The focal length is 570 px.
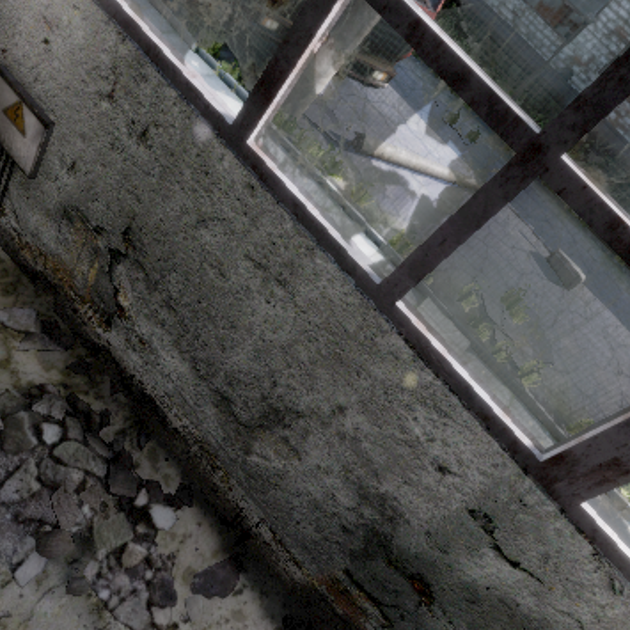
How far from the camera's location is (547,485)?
3.24m

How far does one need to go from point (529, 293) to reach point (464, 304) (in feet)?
8.06

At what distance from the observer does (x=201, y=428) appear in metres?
4.64

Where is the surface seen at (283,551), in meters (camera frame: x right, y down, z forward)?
(-0.25, 1.87, 4.72)

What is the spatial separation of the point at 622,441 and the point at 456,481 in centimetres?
99

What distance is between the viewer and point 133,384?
16.1 feet

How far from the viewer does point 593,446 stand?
300 cm

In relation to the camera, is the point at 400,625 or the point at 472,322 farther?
the point at 472,322

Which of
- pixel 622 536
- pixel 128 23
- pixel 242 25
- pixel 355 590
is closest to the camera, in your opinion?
pixel 622 536

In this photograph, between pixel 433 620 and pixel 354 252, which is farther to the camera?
pixel 433 620

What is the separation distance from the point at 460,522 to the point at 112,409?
2.97 meters

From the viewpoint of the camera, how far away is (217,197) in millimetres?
3588

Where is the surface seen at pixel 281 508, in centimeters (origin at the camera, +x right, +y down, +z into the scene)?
(-26, 147, 451)

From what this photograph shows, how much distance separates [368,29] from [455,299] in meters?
4.43

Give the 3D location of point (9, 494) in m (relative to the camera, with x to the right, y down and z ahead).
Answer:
(-2.13, 1.23, 4.10)

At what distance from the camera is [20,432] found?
13.9 ft

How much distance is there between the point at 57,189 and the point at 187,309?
1452 mm

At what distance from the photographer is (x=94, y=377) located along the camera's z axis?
4.98 m

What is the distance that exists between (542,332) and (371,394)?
7.66m

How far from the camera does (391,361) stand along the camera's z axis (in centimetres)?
340

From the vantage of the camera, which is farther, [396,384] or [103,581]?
[103,581]

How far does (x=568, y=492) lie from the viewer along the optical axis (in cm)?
319

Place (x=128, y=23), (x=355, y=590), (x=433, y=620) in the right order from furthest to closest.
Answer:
1. (x=355, y=590)
2. (x=433, y=620)
3. (x=128, y=23)
